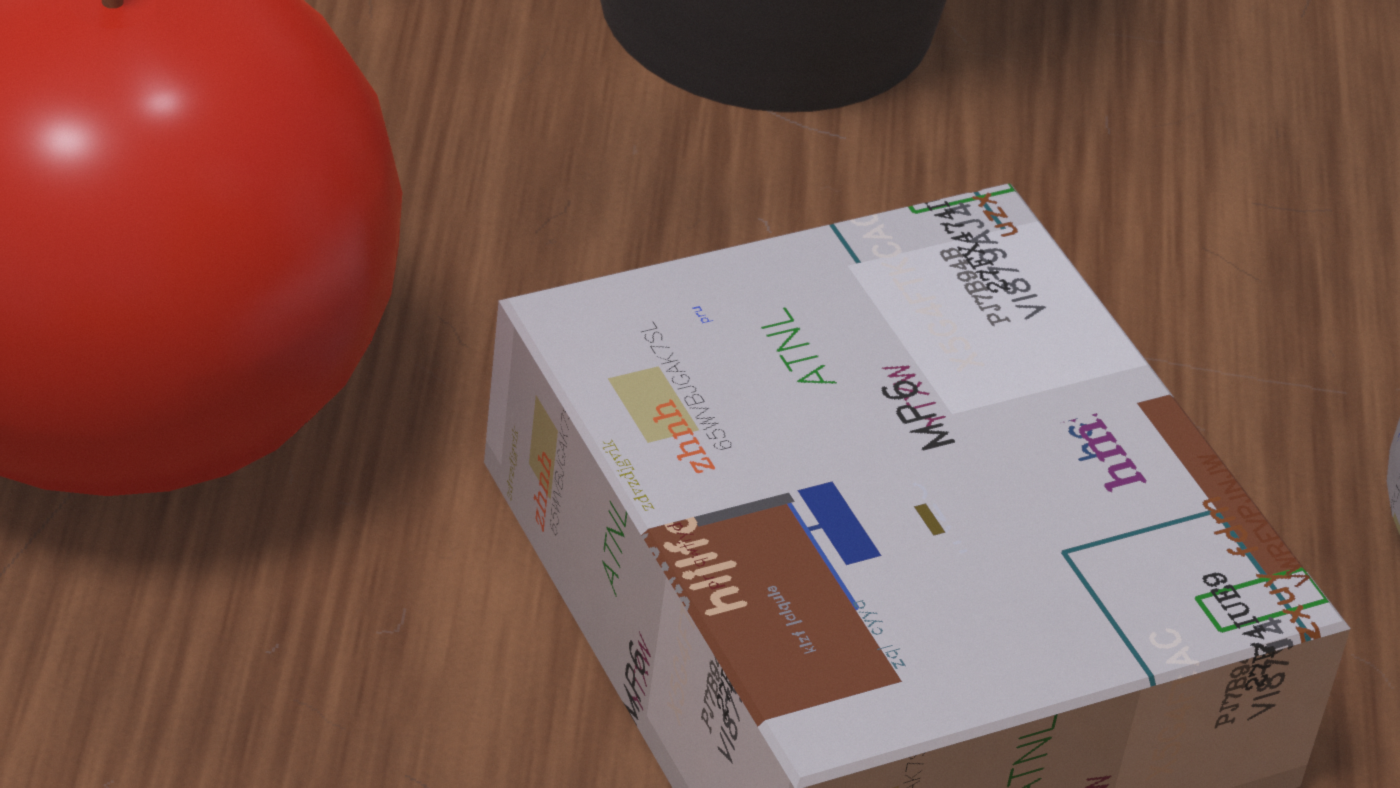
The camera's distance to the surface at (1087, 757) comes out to 42.9 cm.
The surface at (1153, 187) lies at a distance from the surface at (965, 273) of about 7.1 cm.
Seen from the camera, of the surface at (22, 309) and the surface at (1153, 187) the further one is the surface at (1153, 187).
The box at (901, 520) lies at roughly 43.9 cm from the camera.
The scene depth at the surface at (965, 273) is 47.2 cm.
